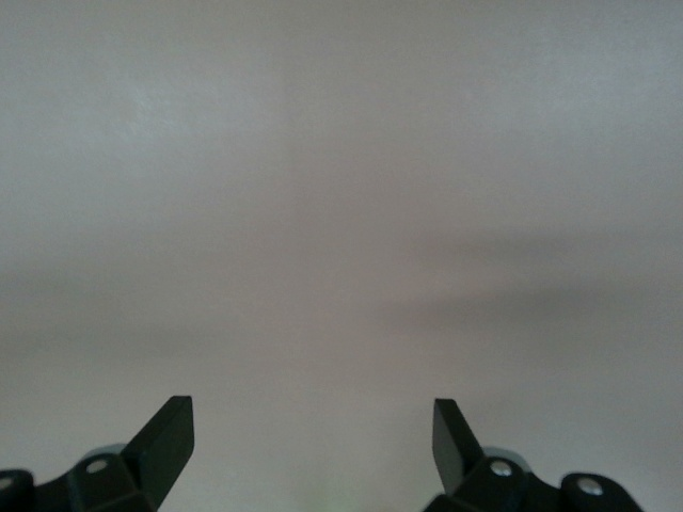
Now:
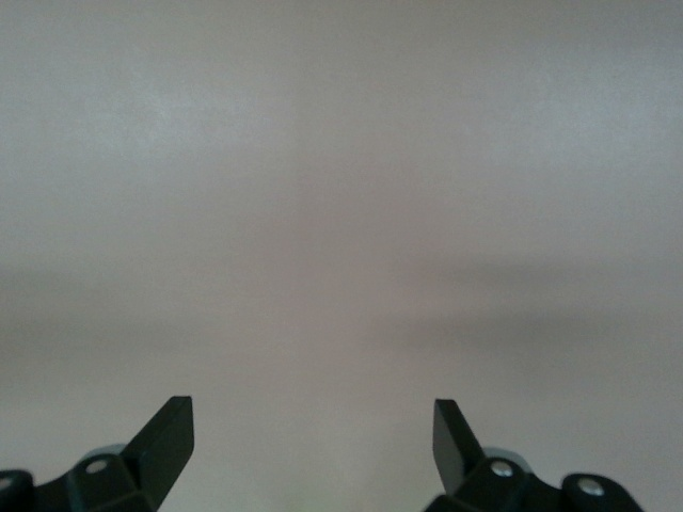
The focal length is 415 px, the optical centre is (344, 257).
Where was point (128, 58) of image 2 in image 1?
[100, 46]
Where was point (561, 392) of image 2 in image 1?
[584, 366]
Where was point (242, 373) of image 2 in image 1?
[249, 369]
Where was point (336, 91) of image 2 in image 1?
[323, 64]
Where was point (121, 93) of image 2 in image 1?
[96, 85]
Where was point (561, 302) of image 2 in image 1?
[579, 273]
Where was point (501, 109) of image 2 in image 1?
[502, 69]
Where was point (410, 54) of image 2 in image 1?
[399, 17]
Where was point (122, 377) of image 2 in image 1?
[127, 380]
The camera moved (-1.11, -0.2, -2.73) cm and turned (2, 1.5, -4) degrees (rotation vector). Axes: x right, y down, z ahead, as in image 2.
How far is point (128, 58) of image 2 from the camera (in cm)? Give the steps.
Same point in image 1: (100, 46)
Lens distortion: small
Without the rotation = (100, 46) rotated by (-2, -1.5, 4) degrees = (105, 44)
Disparity in x = 105 - 128 = -23 px
Pixels from centre = 105 - 344 = -239 px
Depth = (focal length * move right - pixels from centre * move ahead) / disparity = (415 * (-1.11) - (-239) * (-2.73)) / (-23) = (-460.65 - 652.47) / (-23) = -1113.12 / (-23) = 48.4 cm
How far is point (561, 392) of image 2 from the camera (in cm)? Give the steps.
Same point in image 1: (584, 366)
Lens distortion: small
Without the rotation = (584, 366) rotated by (-2, -1.5, 4) degrees = (564, 396)
Disparity in y = 396 - 392 = 4 px, too small to triangulate
Depth: about 57.9 cm
